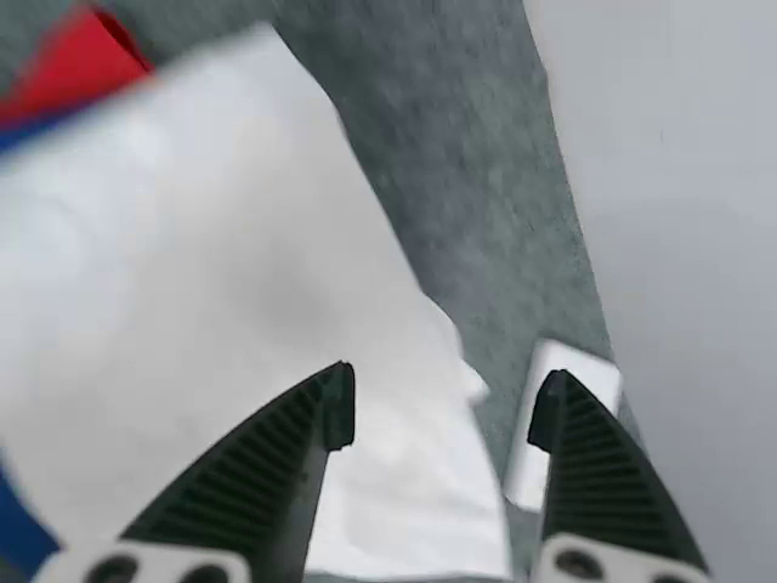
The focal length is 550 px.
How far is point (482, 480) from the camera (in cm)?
36.2
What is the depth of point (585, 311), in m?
0.403
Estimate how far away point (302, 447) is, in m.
0.102
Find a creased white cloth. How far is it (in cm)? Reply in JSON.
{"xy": [200, 252], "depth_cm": 27.1}
